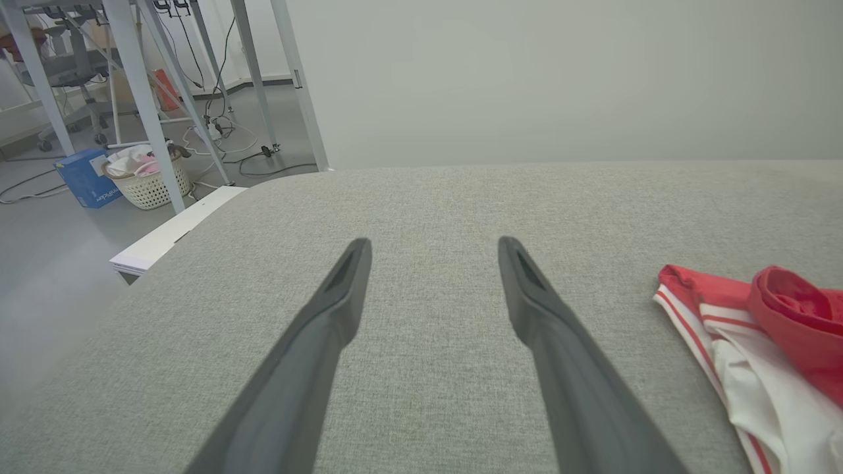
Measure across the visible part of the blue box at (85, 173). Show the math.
True span ≈ 22.9 cm
Edges: (77, 153), (100, 207)
Span in the image = √((100 - 77)² + (207 - 153)²) = 59 px
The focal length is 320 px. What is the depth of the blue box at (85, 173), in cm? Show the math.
Depth = focal length × true span / span in the image = 320 × 22.9 / 59 = 124.2 cm
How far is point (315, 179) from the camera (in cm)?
45.7
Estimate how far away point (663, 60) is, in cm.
51.3
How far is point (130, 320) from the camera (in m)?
0.263
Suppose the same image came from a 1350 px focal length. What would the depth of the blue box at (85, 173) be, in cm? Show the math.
Depth = focal length × true span / span in the image = 1350 × 22.9 / 59 = 524.0 cm
